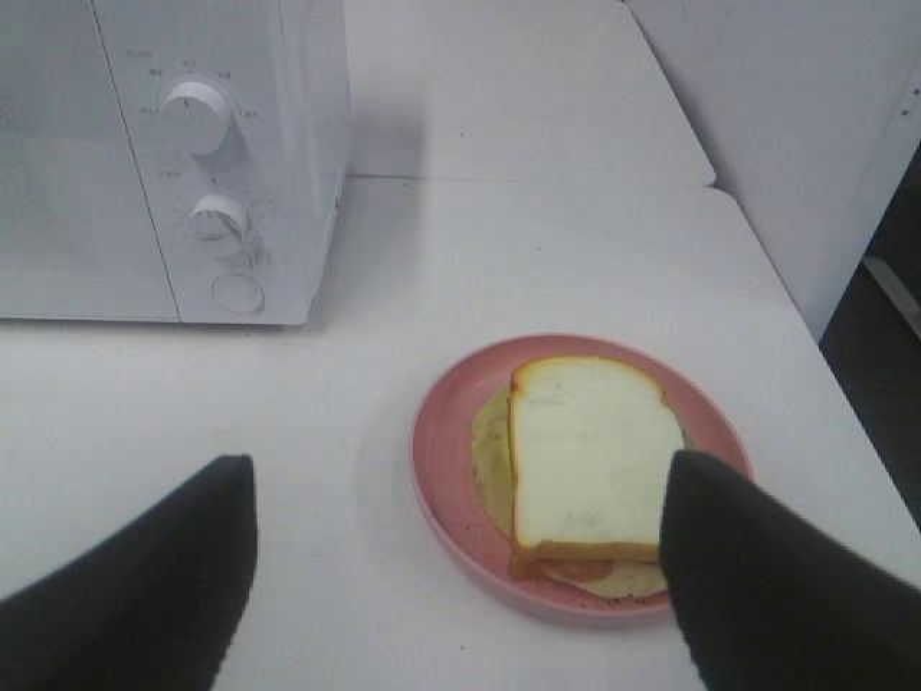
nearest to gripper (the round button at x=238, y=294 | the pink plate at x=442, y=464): pink plate
